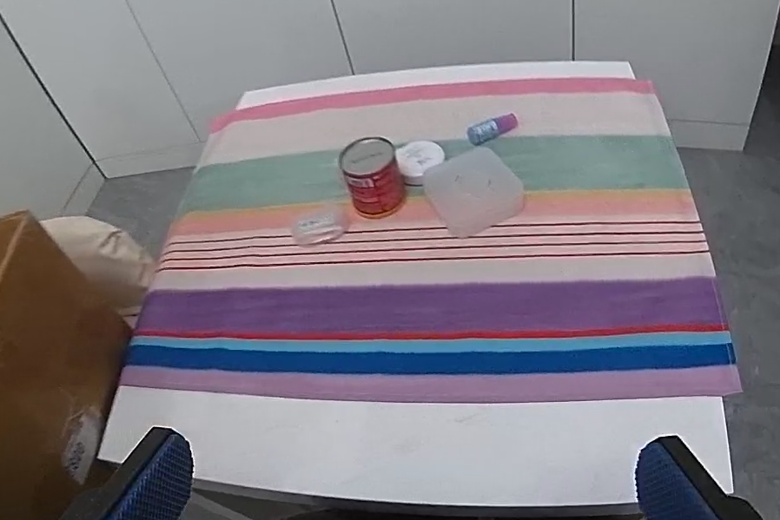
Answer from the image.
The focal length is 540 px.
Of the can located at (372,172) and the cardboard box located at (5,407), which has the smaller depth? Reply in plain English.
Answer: The can located at (372,172) and the cardboard box located at (5,407) differ in depth, and the closer of them is the cardboard box.
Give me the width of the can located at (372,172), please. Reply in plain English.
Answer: The can located at (372,172) has a width of 5.0 centimetres.
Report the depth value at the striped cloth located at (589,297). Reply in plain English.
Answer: Relative to the camera, the striped cloth located at (589,297) sits at a depth of 43.5 centimetres.
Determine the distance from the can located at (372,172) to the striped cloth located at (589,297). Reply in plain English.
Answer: Straight-line distance, the can located at (372,172) to the striped cloth located at (589,297): 22.2 centimetres.
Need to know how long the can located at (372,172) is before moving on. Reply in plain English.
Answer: The longest visible dimension of the can located at (372,172) is 7.8 centimetres.
